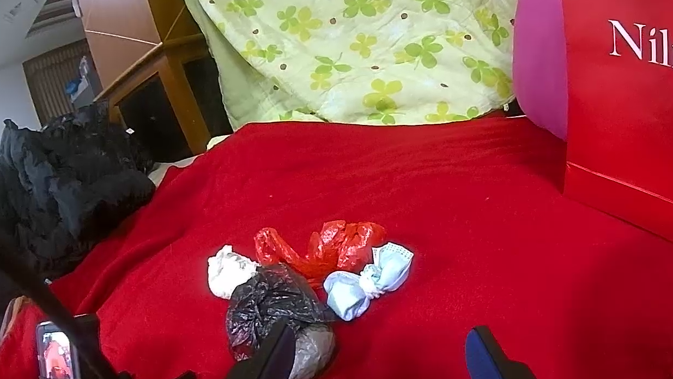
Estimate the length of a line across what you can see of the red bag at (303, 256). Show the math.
Actual size ≈ 10.9 cm
Edges: (258, 261), (370, 249)
Size in pixels = √((370 − 258)² + (261 − 249)²) = 113 px
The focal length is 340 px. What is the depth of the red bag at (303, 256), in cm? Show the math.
Depth = focal length × actual size ÷ size in pixels = 340 × 10.9 ÷ 113 = 32.8 cm
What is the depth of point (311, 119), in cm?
83.2
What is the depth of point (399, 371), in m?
0.225
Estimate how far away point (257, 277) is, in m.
0.273
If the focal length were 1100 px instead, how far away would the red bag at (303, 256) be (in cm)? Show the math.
Depth = focal length × actual size ÷ size in pixels = 1100 × 10.9 ÷ 113 = 106.1 cm
